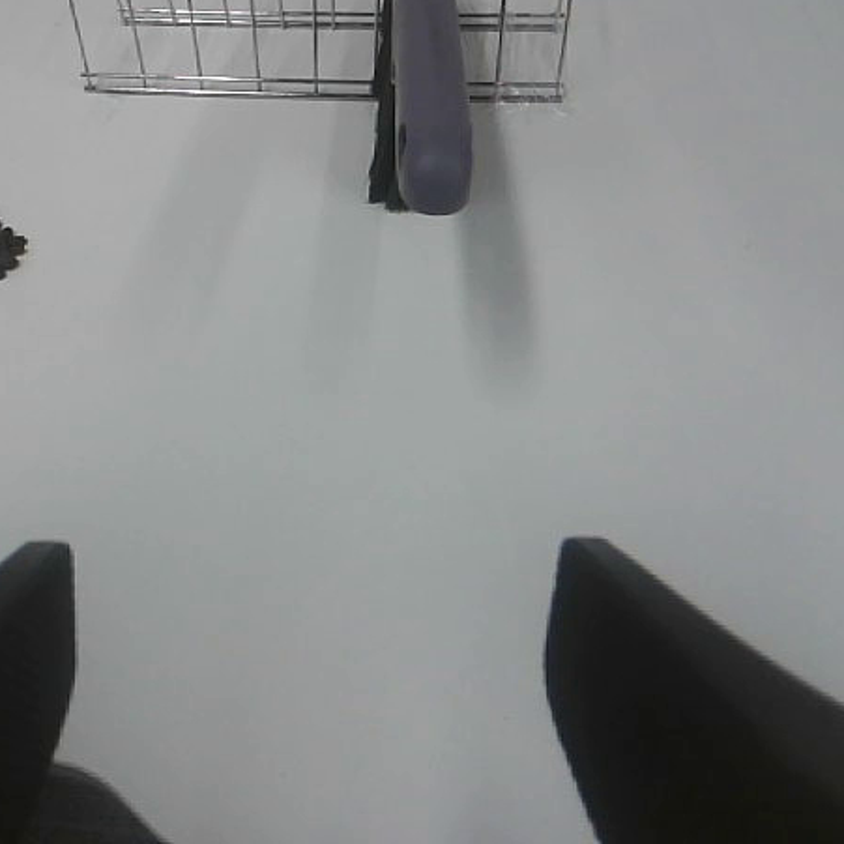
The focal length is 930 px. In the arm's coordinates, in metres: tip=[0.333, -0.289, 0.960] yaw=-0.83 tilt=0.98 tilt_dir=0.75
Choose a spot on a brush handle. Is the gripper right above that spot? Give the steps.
Brush handle: pixel (429, 96)
Spot straight below the gripper: below the image
Gap right in the image ≈ 0.047 m
Gap up in the image ≈ 0.234 m
Image right, in the arm's axes = (cos(yaw), sin(yaw)) = (cos(-0.83), sin(-0.83)) = (0.675, -0.738)
Image up, in the arm's axes = (-sin(yaw), cos(yaw)) = (0.738, 0.675)
Move = gap right × image right + gap up × image up = 0.047 × (0.675, -0.738) + 0.234 × (0.738, 0.675) = (0.204, 0.123) m
New position = tip + move = (0.333, -0.289) + (0.204, 0.123) = (0.537, -0.166) m
Distance to move = √(0.204² + 0.123²) = 0.238 m
Lined up (within 0.02 m)? 0.238 ≥ 0.02, so no
